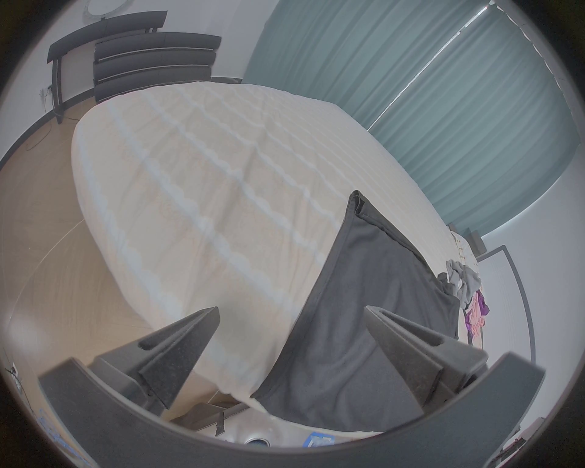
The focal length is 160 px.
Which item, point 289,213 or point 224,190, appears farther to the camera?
point 289,213

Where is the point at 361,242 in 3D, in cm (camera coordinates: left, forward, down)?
(-11.9, 25.8, 1.4)

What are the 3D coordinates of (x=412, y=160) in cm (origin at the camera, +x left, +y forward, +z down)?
(-111.9, 116.2, -68.8)

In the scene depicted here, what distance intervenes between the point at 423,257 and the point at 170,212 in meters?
0.548

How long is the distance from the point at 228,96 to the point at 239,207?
357 mm

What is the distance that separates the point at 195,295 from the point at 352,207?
285 millimetres

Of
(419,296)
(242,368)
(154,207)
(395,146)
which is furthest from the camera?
(395,146)

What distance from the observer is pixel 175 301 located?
0.110 m

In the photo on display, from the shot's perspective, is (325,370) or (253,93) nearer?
(325,370)

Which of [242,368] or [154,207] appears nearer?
[242,368]

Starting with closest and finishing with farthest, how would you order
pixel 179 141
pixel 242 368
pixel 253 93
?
1. pixel 242 368
2. pixel 179 141
3. pixel 253 93

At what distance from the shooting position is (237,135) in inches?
9.43

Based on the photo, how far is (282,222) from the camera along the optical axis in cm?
20.1

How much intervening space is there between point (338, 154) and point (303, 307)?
1.334 feet

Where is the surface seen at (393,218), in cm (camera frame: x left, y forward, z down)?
(-28.2, 39.0, -4.4)

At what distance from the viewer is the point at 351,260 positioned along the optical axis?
22.7 cm

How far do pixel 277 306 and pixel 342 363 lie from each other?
10.2 cm

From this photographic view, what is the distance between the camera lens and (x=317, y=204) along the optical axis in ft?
0.817

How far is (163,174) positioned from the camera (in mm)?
148

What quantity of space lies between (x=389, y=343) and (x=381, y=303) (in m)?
0.185

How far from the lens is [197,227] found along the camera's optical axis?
0.476 feet

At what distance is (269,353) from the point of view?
0.406 ft

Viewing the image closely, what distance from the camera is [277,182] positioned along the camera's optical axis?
23.0cm
